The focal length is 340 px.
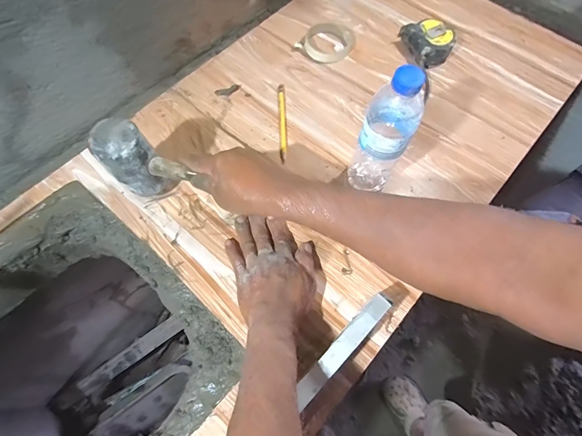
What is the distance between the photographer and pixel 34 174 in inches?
22.03

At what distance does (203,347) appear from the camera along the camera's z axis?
0.46 m

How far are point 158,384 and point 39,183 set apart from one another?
0.88 meters

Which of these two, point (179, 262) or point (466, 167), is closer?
point (179, 262)

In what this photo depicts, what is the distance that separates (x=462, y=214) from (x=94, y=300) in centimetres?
102.5

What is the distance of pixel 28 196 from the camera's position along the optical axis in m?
0.53

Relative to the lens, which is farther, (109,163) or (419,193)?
(419,193)

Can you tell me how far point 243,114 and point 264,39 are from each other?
19.6cm

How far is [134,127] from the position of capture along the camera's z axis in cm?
42.4

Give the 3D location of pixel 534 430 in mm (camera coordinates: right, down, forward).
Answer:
(843, 739, 1194)

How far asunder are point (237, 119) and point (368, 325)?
402 mm

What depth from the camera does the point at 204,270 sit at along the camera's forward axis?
1.609ft

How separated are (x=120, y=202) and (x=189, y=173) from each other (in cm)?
15.5

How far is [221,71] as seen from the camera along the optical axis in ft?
2.14

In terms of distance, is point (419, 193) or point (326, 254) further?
point (419, 193)

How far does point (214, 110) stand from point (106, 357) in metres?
1.02

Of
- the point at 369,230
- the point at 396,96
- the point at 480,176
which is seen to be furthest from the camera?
the point at 480,176

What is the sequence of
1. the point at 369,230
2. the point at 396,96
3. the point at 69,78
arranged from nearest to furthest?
the point at 369,230, the point at 396,96, the point at 69,78

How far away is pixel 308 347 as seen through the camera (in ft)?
1.45

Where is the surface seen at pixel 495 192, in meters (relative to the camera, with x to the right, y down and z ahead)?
(0.324, -0.040, 0.547)

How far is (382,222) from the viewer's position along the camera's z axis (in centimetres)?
31.8

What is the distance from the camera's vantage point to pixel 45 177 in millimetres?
574

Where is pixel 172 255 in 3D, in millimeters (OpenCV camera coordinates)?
(-172, 54, 499)
